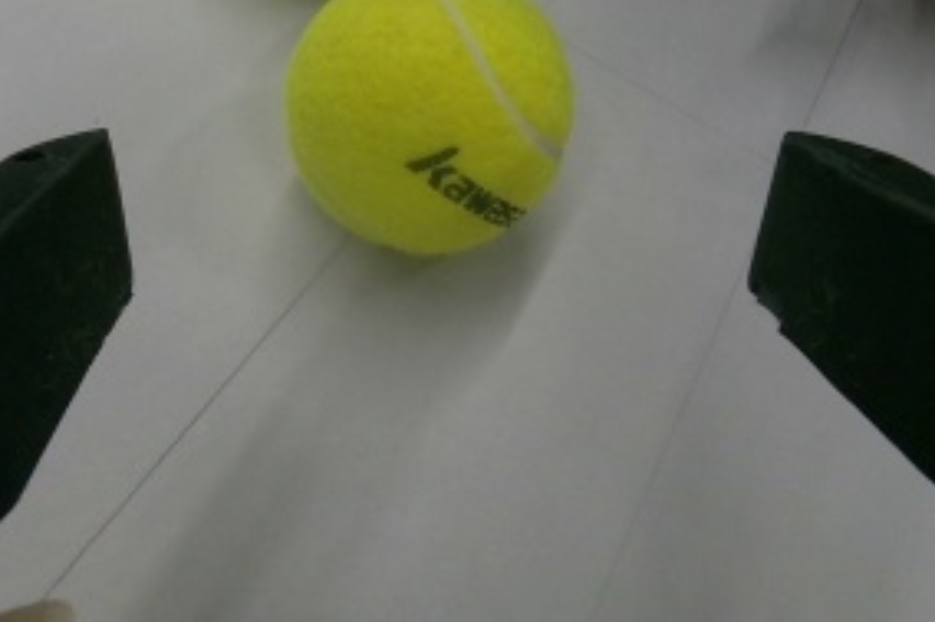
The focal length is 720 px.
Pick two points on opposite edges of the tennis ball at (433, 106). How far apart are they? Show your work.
Real size: about 6.0 cm
Edge pixels: (288, 106), (571, 106)
Apparent size = 571 - 288 = 283 px
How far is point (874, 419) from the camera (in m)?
0.08
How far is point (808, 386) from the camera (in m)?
0.18
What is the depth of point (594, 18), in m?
0.24
